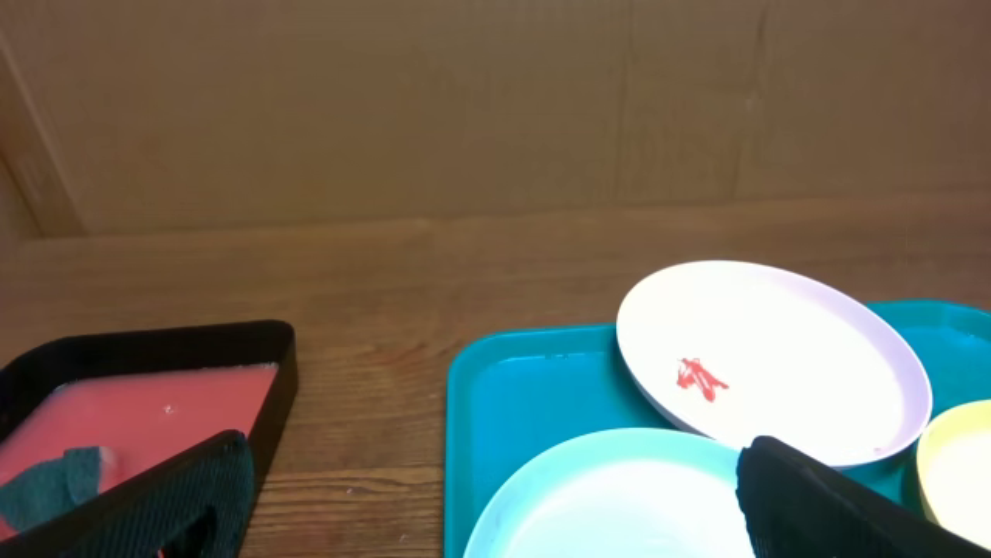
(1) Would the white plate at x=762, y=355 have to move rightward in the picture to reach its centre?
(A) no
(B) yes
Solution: (A) no
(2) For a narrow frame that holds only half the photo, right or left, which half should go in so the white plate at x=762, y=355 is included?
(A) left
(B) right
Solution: (B) right
